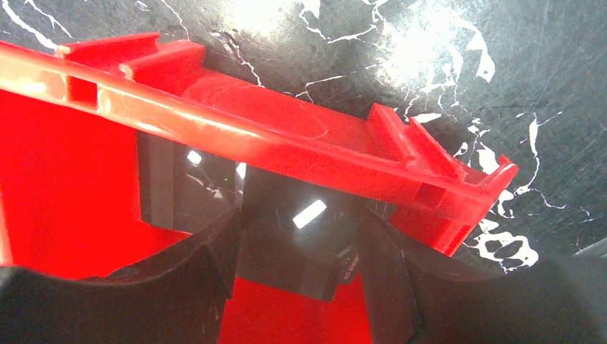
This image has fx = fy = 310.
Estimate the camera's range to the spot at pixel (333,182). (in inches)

Approx. 3.2 inches

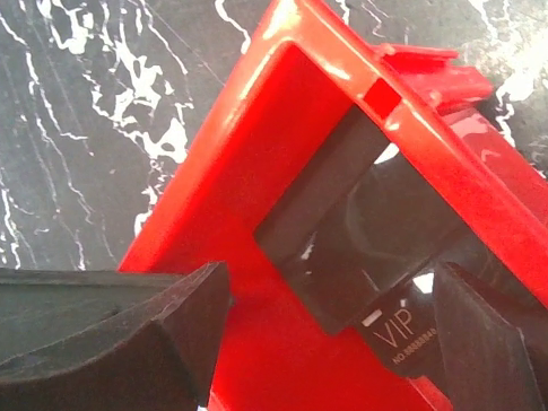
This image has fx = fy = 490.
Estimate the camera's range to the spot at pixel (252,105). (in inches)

Approx. 5.1 inches

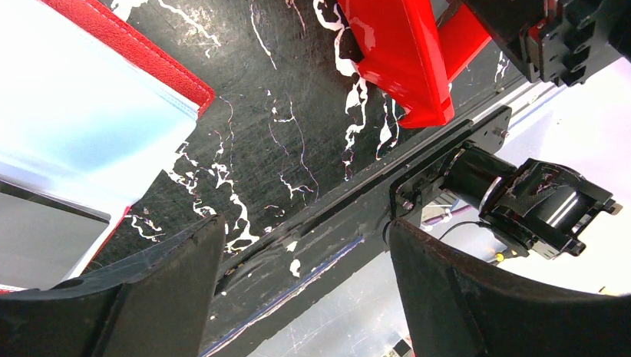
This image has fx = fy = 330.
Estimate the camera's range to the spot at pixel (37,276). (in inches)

Approx. 6.9 inches

